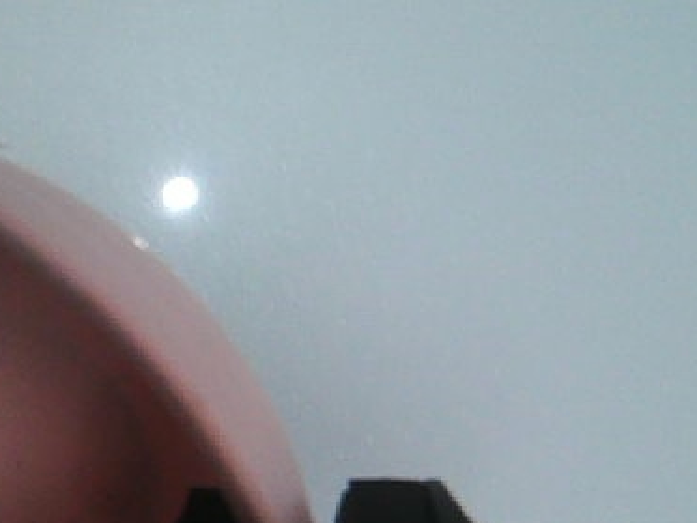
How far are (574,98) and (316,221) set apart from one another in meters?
0.131

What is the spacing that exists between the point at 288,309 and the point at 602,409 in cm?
12.4

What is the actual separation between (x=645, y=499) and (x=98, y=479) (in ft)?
0.807

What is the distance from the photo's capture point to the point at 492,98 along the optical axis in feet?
1.342

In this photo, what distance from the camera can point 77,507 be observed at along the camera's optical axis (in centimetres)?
14.7

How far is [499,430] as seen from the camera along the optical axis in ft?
1.118

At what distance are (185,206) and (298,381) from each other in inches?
3.40

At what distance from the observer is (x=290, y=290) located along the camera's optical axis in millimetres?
356

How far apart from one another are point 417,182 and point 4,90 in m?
0.177

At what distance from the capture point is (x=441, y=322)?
35.8 centimetres

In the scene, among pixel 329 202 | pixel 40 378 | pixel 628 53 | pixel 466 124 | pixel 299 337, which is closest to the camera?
pixel 40 378

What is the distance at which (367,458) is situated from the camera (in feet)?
1.080

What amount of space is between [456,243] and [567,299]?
1.90 inches

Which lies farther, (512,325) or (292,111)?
(292,111)

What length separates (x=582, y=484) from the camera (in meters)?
0.335

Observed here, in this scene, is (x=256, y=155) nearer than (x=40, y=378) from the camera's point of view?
No

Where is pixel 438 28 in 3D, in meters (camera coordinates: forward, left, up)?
(0.424, -0.040, 0.104)

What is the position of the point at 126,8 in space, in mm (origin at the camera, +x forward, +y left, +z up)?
(409, 98, 112)

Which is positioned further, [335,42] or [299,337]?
[335,42]

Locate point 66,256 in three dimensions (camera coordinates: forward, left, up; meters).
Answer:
(0.308, 0.096, 0.002)

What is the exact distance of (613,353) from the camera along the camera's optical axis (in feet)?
1.184

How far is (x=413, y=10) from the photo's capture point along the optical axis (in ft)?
1.399

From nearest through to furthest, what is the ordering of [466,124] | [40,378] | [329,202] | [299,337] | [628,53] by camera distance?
[40,378], [299,337], [329,202], [466,124], [628,53]
